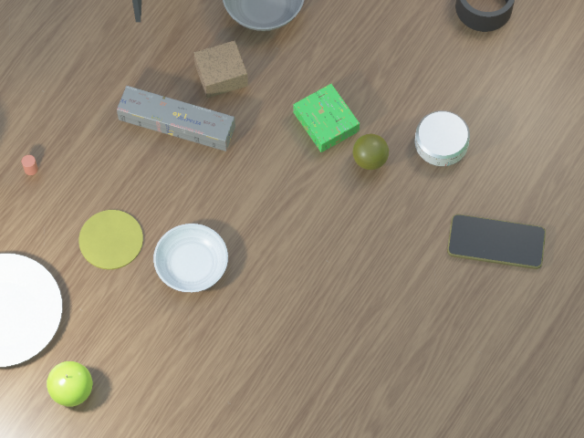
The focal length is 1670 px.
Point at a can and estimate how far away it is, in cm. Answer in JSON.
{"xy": [442, 138], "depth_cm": 261.8}
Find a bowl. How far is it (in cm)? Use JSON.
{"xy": [191, 257], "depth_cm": 256.9}
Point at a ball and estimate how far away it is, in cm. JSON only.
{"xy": [370, 151], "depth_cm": 258.7}
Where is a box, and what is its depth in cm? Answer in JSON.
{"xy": [221, 68], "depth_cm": 266.0}
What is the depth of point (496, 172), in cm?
263.2
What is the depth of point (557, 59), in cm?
271.4
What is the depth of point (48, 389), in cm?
244.3
